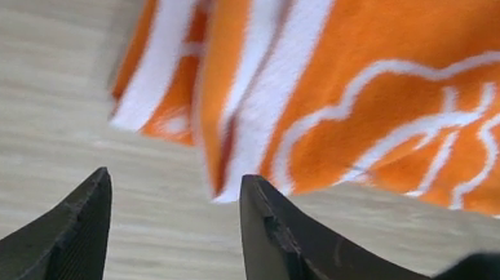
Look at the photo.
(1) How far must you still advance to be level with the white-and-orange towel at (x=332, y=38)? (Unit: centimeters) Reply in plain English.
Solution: Estimated 7.9 cm.
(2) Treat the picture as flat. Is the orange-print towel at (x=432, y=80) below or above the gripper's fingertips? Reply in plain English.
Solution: The orange-print towel at (x=432, y=80) appears above the gripper's fingertips in the picture.
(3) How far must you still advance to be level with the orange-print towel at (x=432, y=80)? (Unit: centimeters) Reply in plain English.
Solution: Estimated 7.1 cm.
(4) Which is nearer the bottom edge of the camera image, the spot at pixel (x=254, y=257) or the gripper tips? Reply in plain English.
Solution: The spot at pixel (x=254, y=257) is closer to the bottom edge than the gripper tips.
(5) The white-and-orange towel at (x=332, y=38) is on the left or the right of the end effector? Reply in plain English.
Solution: Right, as far as I can tell.
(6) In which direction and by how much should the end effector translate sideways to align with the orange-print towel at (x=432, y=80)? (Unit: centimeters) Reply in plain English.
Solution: From here, 10.8 cm to the right.
